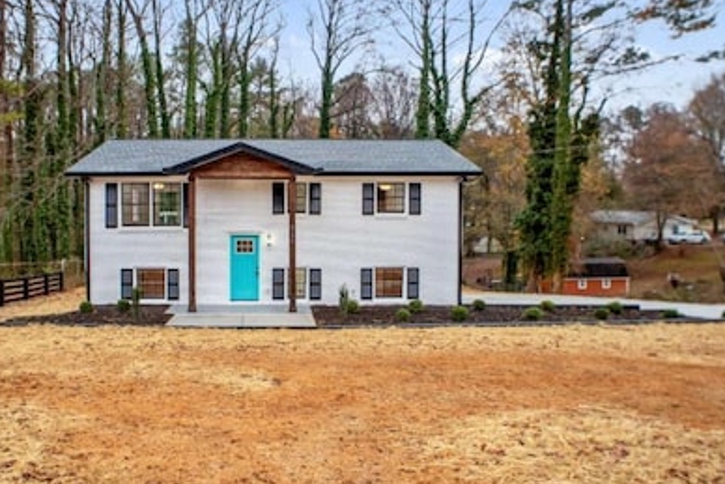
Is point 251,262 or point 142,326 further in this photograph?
point 251,262

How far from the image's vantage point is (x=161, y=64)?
75.6 ft

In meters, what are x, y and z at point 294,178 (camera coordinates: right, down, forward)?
(-2.10, -1.91, 13.72)

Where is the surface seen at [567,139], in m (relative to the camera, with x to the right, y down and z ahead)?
(8.52, -4.57, 22.03)

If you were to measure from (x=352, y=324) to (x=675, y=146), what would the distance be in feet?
63.6

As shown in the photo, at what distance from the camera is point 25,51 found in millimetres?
18006

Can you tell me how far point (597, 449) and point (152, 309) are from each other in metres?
11.7

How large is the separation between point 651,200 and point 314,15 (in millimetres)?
21215

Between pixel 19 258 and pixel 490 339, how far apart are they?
20.4m

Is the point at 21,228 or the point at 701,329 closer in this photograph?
the point at 701,329

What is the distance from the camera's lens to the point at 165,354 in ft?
29.1

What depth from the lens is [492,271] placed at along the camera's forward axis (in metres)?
30.8

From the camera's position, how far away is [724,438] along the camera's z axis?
613cm

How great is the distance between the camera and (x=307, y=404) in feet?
21.4

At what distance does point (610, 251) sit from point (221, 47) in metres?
25.9

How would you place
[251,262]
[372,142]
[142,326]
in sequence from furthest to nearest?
[372,142]
[251,262]
[142,326]

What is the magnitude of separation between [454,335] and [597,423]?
5642 millimetres

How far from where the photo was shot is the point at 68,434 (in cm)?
501

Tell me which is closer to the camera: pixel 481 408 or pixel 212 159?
pixel 481 408

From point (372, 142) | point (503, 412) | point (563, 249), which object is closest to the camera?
point (503, 412)

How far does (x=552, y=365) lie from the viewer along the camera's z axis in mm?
9398

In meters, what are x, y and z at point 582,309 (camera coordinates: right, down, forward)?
(6.43, 1.93, 16.09)

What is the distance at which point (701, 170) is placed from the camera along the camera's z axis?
602 inches
